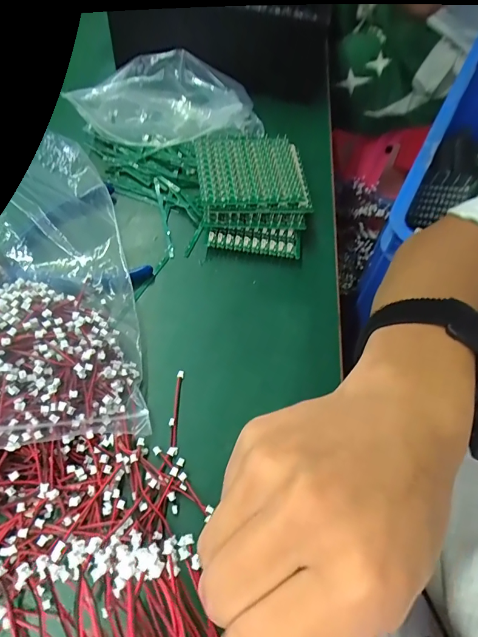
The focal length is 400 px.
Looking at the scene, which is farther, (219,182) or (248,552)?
(219,182)

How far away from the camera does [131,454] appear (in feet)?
0.81

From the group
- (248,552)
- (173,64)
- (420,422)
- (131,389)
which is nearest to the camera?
(248,552)

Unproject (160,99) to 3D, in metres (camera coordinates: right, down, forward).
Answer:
(-0.078, -0.218, 0.396)

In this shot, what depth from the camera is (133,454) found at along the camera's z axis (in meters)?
0.25

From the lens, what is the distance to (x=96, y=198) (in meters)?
0.33

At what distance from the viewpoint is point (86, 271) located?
0.32 meters

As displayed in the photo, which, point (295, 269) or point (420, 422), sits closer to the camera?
point (420, 422)

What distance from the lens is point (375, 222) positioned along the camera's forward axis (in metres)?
0.91

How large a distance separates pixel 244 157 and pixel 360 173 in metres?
1.12

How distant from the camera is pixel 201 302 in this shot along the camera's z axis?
0.33 meters

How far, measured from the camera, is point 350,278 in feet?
2.59

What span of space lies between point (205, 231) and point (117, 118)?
0.560 ft

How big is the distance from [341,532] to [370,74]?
1.13m

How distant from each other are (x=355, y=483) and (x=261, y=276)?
0.23 meters

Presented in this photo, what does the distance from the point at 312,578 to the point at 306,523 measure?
13mm

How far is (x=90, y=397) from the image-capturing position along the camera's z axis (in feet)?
0.82

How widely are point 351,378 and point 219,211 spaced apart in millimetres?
206

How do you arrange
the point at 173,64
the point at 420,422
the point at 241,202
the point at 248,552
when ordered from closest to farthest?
the point at 248,552, the point at 420,422, the point at 241,202, the point at 173,64

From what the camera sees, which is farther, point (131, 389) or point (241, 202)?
point (241, 202)

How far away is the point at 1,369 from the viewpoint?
0.751 feet

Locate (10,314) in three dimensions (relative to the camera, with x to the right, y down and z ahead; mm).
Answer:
(-141, -2, 245)

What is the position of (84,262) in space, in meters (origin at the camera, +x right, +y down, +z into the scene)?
(-0.123, -0.045, 0.317)
